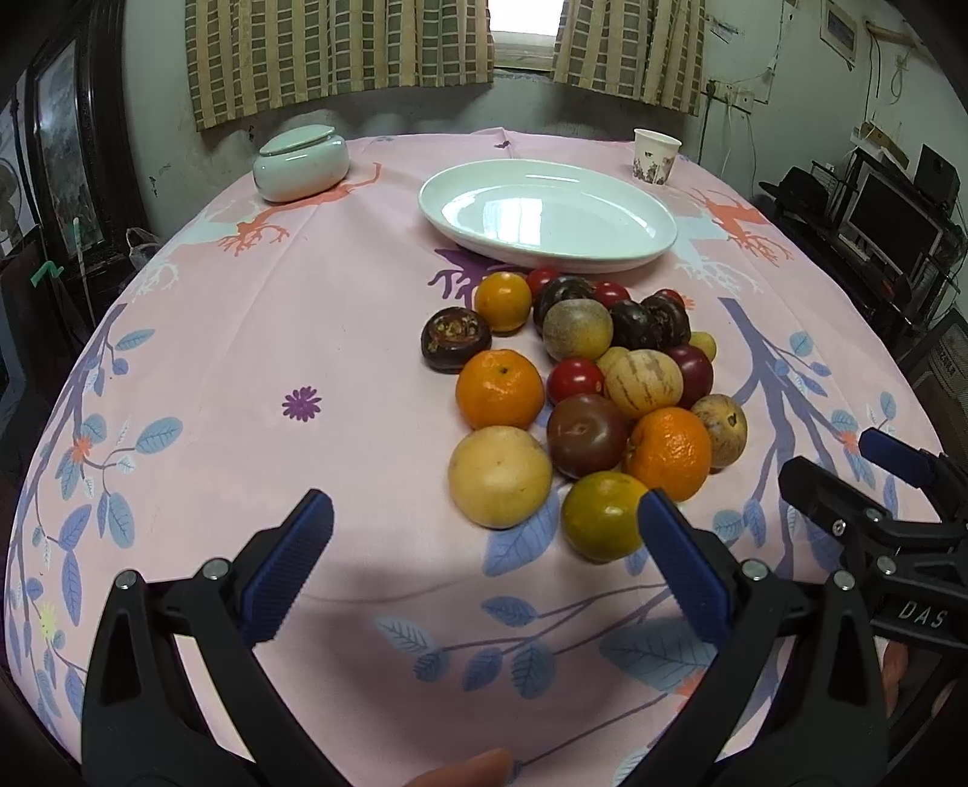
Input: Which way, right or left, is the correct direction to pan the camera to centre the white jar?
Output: Left.
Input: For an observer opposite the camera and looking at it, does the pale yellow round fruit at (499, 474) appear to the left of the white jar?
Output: Yes.
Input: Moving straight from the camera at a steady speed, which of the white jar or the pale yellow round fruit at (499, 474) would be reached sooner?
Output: The pale yellow round fruit.
